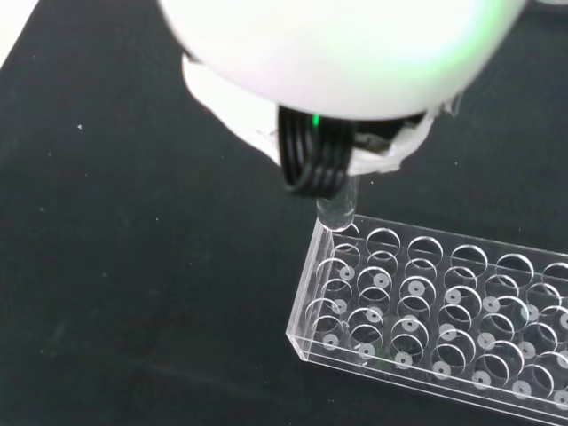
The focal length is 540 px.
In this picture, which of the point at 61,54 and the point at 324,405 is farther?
the point at 61,54

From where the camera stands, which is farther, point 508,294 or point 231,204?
point 231,204

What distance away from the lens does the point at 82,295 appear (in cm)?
39.7

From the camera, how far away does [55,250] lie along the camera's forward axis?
1.358 feet

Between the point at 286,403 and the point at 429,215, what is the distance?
0.542 feet

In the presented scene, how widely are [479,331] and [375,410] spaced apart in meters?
0.084

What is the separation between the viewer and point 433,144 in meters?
0.419

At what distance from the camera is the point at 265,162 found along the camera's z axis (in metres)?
0.427

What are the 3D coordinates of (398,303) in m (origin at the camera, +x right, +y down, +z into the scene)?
(0.075, 0.060, 0.367)

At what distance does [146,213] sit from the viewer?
41.9cm

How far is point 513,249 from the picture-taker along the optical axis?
1.232ft

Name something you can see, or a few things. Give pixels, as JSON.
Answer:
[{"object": "clear rack", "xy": [435, 311]}]

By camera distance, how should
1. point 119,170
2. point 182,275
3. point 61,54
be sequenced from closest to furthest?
point 182,275
point 119,170
point 61,54

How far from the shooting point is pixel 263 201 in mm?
413

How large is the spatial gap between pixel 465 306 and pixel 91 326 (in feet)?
0.845

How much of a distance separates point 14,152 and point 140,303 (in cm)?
18.2

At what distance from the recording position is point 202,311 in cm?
38.1

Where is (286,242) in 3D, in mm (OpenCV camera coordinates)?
(0, 21, 397)
